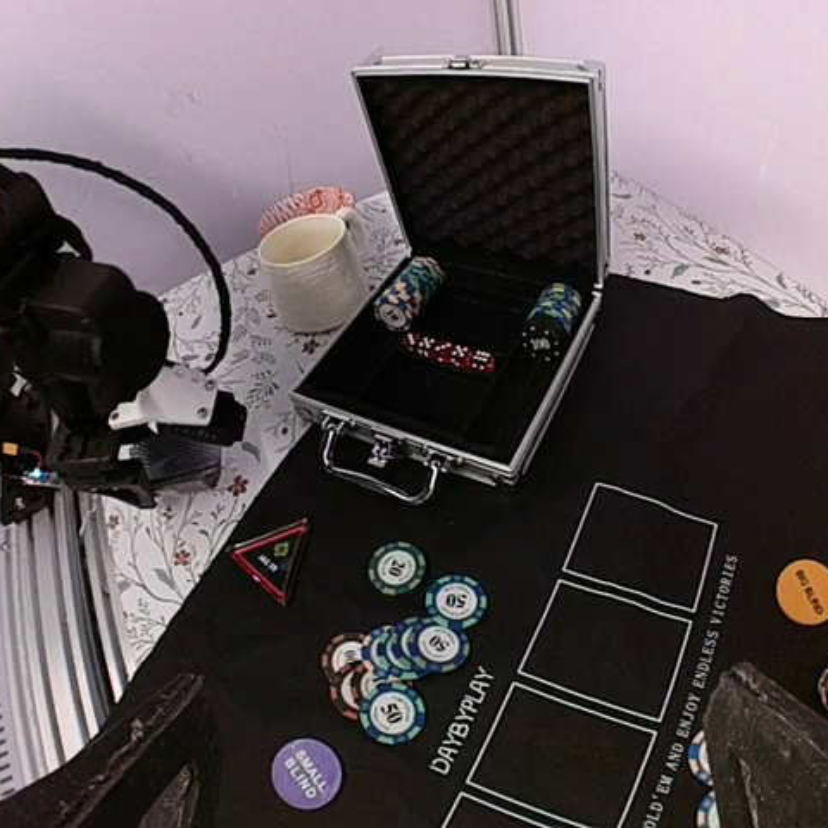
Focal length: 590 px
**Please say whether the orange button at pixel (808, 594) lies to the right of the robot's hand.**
yep

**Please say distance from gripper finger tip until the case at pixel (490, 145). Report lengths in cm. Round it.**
about 44 cm

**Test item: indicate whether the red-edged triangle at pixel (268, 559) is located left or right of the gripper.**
left

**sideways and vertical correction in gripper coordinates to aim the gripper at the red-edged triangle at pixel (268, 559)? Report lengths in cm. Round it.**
left by 14 cm / down by 19 cm

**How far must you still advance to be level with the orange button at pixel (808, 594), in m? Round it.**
about 0.19 m

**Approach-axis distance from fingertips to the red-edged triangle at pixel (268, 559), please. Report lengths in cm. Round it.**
about 26 cm

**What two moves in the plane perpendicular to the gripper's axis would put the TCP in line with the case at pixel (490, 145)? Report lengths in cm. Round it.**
right by 3 cm / up by 9 cm

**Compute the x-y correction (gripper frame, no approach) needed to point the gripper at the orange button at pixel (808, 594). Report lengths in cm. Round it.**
right by 24 cm / down by 17 cm

